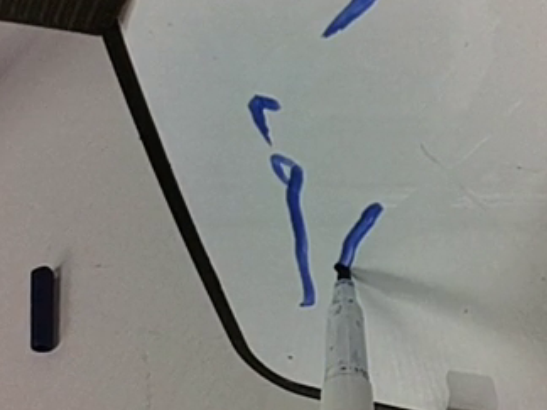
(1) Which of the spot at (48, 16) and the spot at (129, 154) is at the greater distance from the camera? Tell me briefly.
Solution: The farther one is the spot at (129, 154).
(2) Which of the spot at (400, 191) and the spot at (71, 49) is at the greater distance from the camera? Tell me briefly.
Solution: The farther one is the spot at (71, 49).
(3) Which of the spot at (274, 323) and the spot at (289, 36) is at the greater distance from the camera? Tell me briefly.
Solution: The farther one is the spot at (274, 323).
